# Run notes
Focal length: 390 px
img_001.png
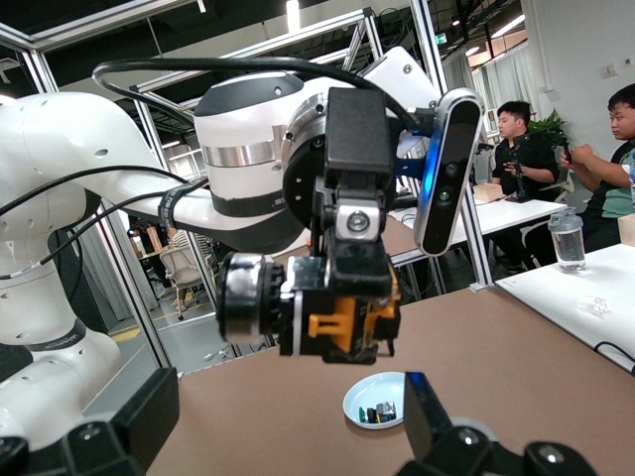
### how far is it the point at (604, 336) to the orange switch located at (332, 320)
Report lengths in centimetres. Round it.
96 cm

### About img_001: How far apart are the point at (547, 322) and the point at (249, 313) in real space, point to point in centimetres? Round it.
103 cm

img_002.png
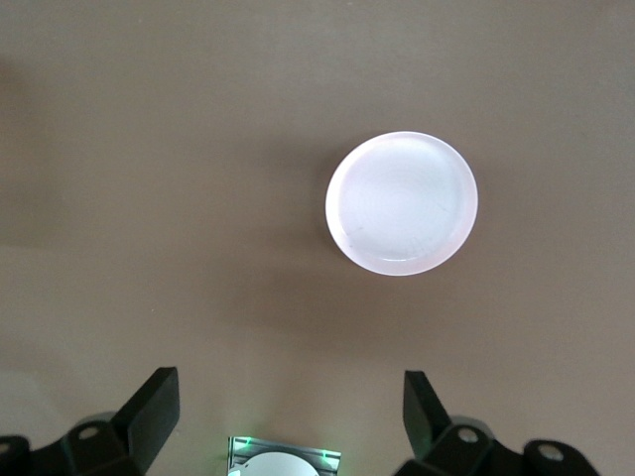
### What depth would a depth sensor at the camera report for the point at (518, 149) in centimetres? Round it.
46 cm

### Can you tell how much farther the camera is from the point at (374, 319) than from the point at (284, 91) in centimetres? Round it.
10 cm

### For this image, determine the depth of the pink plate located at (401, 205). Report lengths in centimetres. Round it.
49 cm

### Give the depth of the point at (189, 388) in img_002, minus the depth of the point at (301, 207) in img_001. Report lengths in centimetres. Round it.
36 cm

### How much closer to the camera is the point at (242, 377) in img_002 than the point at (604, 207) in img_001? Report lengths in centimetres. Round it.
129 cm

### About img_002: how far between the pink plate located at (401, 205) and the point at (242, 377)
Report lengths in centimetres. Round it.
37 cm

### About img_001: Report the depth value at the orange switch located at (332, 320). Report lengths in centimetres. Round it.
18 cm

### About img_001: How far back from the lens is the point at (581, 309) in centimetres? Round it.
100 cm

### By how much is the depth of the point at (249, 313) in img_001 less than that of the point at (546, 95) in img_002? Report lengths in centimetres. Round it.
25 cm

